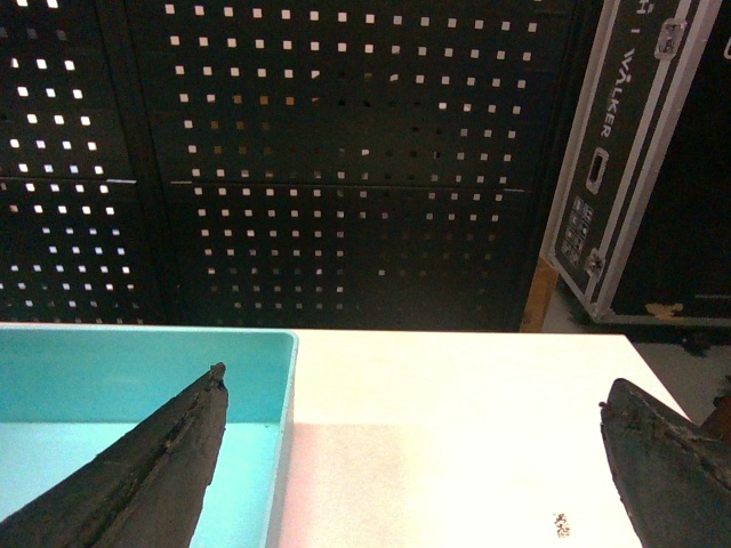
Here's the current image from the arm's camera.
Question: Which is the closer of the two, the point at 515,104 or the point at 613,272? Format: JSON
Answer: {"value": "point at 515,104"}

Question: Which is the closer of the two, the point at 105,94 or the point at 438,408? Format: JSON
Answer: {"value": "point at 438,408"}

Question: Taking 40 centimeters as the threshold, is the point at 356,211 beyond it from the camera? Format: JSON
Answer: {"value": true}

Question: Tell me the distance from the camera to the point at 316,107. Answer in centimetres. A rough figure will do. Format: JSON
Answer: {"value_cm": 67}

